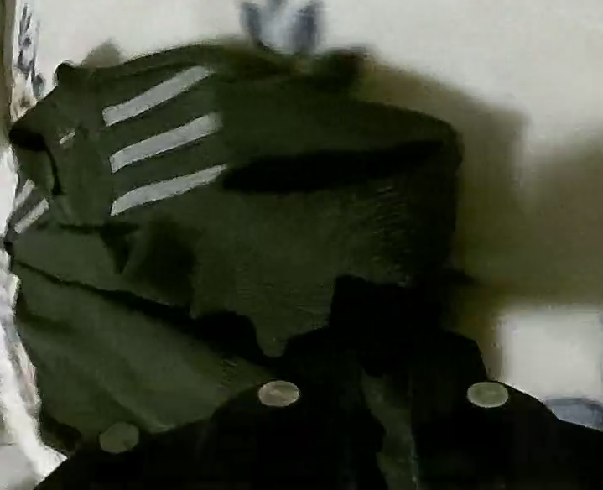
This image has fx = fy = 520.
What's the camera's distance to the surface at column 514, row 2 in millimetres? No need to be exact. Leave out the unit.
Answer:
102
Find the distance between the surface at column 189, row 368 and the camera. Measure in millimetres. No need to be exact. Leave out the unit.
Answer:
224
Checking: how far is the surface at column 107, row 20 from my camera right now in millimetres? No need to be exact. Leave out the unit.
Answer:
247
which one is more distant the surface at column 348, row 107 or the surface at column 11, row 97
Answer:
surface at column 11, row 97
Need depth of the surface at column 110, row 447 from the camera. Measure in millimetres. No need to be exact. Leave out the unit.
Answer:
77
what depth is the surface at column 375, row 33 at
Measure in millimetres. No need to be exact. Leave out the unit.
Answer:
131
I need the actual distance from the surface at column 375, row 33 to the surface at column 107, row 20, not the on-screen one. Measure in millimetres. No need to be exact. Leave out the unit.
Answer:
183
